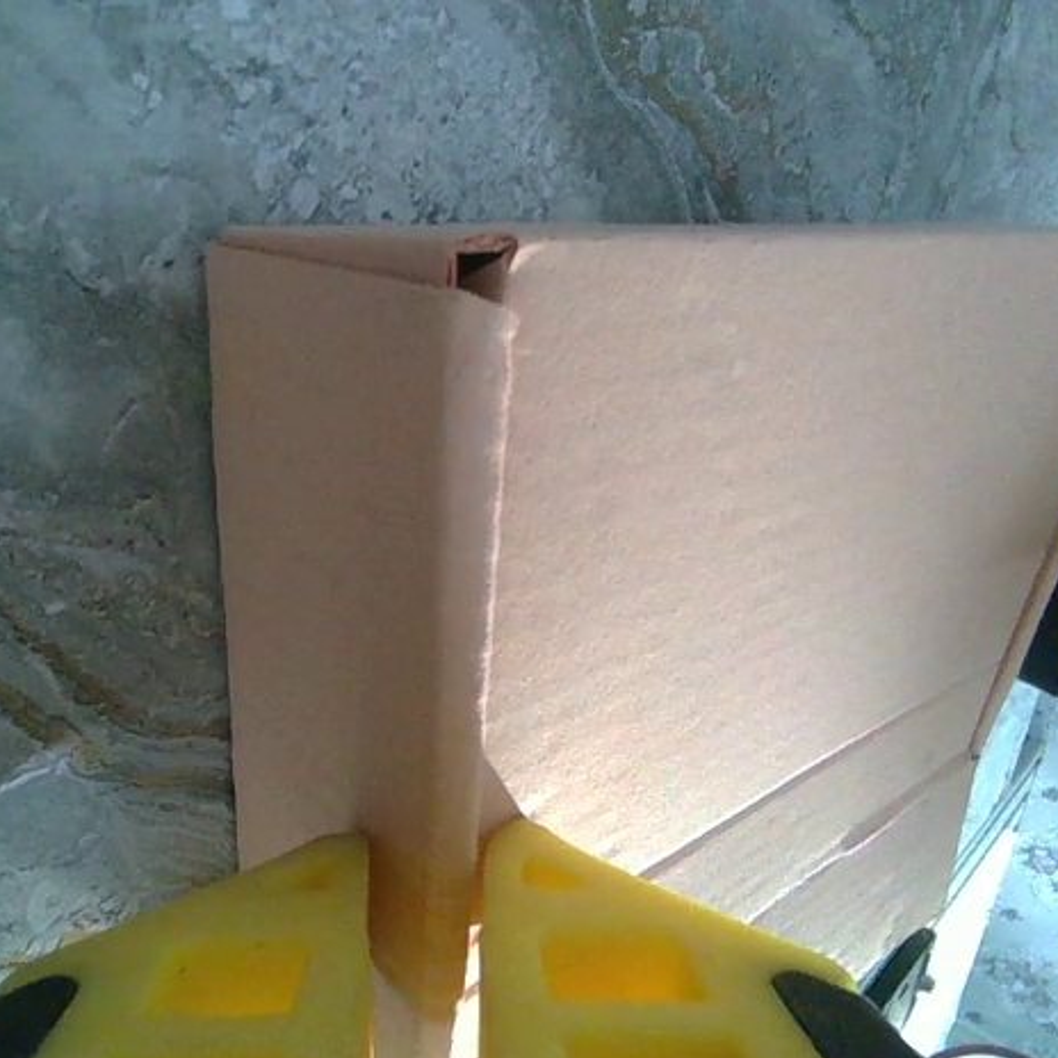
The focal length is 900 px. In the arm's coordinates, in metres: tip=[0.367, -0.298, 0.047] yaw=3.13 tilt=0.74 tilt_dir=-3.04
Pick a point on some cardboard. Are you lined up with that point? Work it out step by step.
Cardboard: pixel (628, 530)
Spot straight below the gripper: (290, 787)
Offset right in the image ≈ 0.019 m
Offset up in the image ≈ 0.037 m
Image right, in the arm's axes = (cos(yaw), sin(yaw)) = (cos(3.13), sin(3.13)) = (-1.000, 0.012)
Image up, in the arm's axes = (-sin(yaw), cos(yaw)) = (-0.012, -1.000)
Move = offset right × image right + offset up × image up = 0.019 × (-1.000, 0.012) + 0.037 × (-0.012, -1.000) = (-0.019, -0.037) m
Goal = tip + move = (0.367, -0.298) + (-0.019, -0.037) = (0.348, -0.335) m
Length of the move = √((-0.019)² + (-0.037)²) = 0.042 m
Lined up (within 0.02 m)? 0.042 ≥ 0.02, so no
